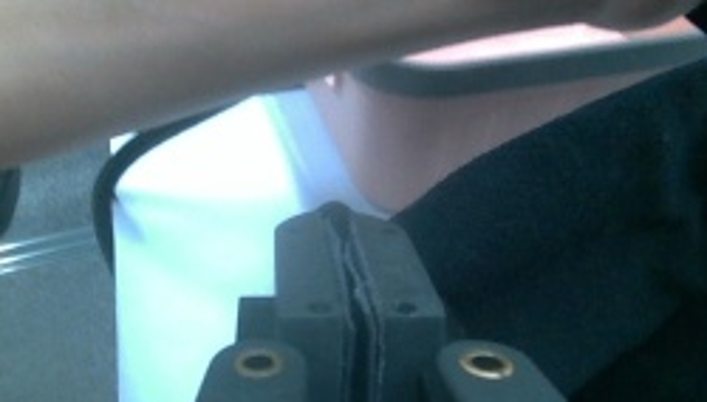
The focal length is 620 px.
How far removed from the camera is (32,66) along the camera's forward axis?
14.7 cm

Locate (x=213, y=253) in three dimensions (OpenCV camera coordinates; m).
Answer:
(-0.069, 0.026, 0.294)

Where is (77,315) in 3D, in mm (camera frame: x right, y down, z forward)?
(-519, 215, 1095)

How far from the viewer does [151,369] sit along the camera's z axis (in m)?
0.242

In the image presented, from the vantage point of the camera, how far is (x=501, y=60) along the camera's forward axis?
0.858 ft

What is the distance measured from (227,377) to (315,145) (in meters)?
0.301

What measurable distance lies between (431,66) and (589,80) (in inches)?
2.99

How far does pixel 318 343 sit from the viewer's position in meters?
0.079

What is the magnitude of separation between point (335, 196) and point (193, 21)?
185 millimetres

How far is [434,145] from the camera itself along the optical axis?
0.284m

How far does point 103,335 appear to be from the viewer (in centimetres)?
106.6

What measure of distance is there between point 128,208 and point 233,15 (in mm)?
193

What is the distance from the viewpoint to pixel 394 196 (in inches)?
12.15

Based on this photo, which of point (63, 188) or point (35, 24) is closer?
point (35, 24)

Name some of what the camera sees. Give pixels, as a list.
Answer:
- cloth (699,256)

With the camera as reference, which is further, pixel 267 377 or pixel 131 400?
pixel 131 400

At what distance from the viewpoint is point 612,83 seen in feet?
0.945

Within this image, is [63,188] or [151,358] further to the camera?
[63,188]
